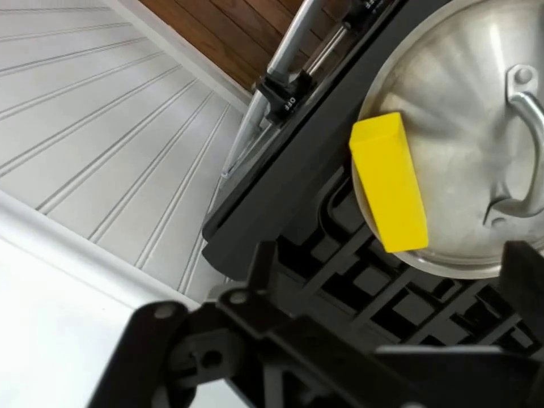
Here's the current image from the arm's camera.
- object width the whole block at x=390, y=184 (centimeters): 3.0
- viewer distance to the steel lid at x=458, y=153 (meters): 0.256
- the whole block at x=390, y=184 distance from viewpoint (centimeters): 23.0
